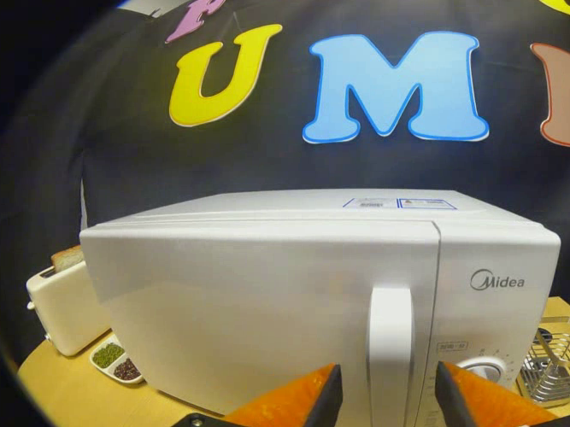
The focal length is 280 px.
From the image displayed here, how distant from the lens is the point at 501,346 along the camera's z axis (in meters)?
0.10

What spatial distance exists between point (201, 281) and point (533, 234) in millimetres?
181

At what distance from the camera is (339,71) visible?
0.48m

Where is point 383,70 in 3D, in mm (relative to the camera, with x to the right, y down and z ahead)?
(149, -319, 447)

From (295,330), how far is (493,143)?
0.48m

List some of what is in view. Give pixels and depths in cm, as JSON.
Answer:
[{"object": "white microwave", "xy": [247, 306], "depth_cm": 14.9}, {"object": "door handle", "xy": [390, 357], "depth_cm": 9.5}]

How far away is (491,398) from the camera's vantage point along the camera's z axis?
0.210 ft

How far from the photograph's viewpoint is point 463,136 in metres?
0.40

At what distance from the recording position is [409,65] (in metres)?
0.42

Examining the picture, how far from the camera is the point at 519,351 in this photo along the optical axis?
0.313ft

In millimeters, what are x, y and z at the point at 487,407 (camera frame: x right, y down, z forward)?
(69, 84, 59)

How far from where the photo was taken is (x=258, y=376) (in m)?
0.17

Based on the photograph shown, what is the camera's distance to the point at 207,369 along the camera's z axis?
0.611 ft

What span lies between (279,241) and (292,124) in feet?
1.50

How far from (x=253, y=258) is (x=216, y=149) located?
1.707 ft

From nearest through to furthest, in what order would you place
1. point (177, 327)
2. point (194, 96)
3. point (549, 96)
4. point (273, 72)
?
point (177, 327) < point (549, 96) < point (273, 72) < point (194, 96)

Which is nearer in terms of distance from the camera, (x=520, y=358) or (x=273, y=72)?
(x=520, y=358)
